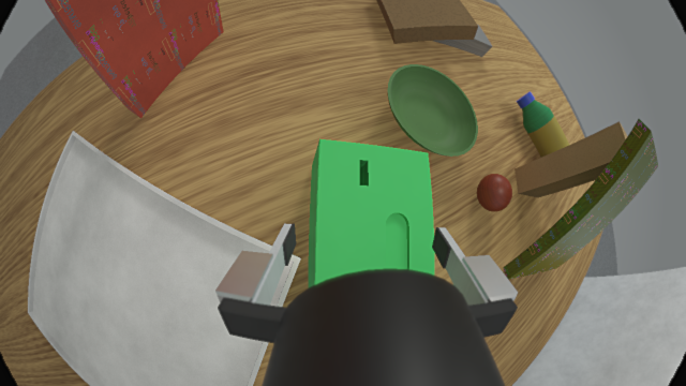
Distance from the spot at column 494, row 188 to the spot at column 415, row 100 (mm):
123
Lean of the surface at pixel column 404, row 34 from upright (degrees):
0
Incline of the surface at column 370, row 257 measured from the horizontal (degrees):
0
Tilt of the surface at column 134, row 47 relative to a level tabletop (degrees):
90
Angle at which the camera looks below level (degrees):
72
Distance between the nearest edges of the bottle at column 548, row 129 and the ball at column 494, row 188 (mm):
139
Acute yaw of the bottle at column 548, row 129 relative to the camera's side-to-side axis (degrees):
54
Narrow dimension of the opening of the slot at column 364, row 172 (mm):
6
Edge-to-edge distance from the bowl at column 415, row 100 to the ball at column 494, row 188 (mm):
33
